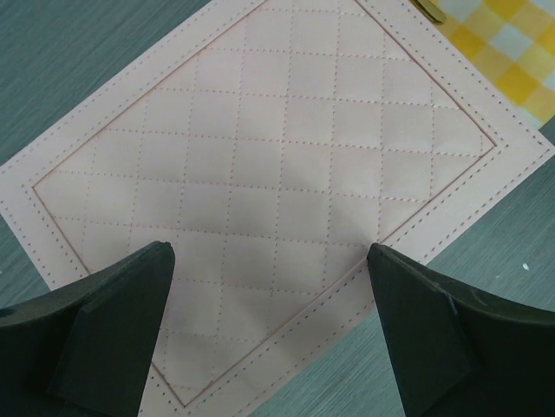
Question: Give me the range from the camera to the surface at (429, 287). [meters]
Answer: 0.094 m or so.

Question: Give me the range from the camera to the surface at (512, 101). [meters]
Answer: 0.265 m or so.

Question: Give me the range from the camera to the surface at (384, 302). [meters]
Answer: 0.131 m or so.

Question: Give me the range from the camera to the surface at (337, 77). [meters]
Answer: 0.201 m or so.

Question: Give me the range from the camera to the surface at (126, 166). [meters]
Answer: 0.202 m or so.

